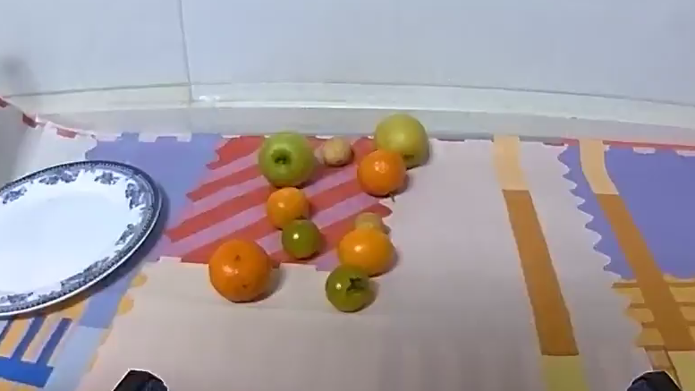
Which way the blue-rimmed plate at (63, 226) moves to reach the green apple at (287, 157), left or right in the image: right.
The vertical direction in the picture that takes the blue-rimmed plate at (63, 226) to the green apple at (287, 157) is up.
The answer for where the green apple at (287, 157) is vertically in the image relative to the orange at (242, 267) is up.
